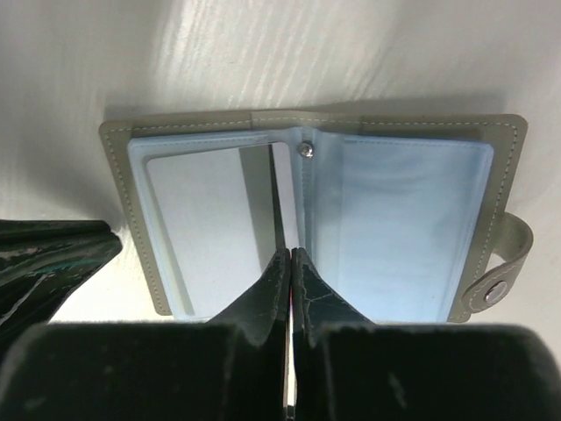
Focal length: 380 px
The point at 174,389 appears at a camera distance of 1.2 in.
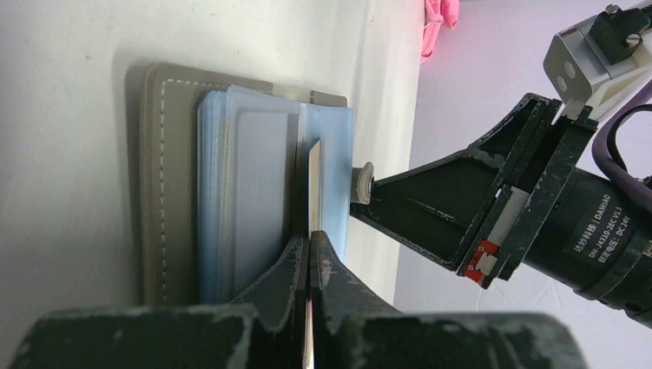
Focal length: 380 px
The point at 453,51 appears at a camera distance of 28.7 in.
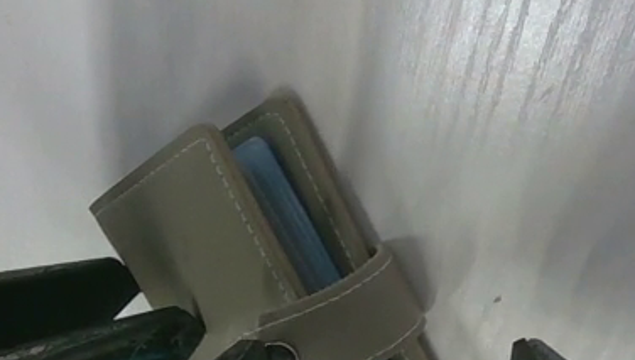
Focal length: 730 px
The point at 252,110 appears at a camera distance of 7.2 in.
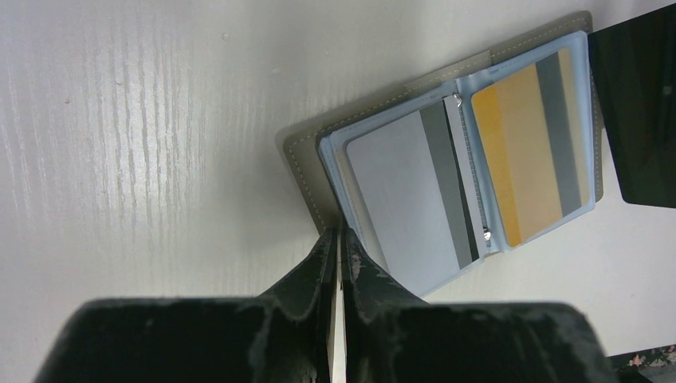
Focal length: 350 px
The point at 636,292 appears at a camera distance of 9.7 in.
